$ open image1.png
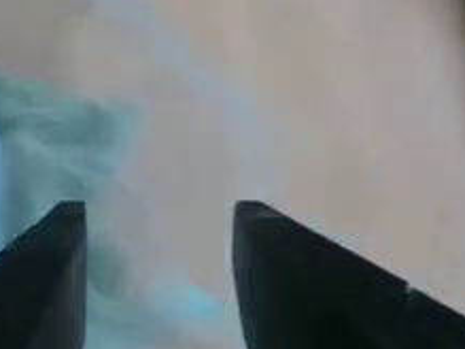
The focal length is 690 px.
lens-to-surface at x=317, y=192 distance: 293 millimetres.
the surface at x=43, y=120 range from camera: 203 millimetres.
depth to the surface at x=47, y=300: 70 millimetres.
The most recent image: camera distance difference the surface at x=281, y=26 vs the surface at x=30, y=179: 126 millimetres.
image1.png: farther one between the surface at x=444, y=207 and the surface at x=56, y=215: The surface at x=444, y=207.
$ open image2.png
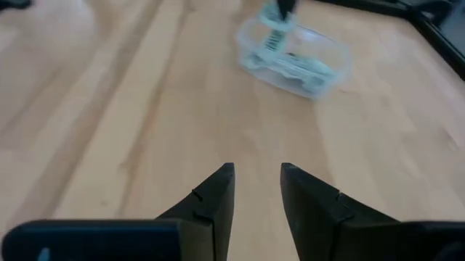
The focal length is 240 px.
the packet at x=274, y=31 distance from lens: 303 millimetres.
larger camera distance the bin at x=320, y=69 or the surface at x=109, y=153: The bin at x=320, y=69.
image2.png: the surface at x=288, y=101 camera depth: 297 millimetres.
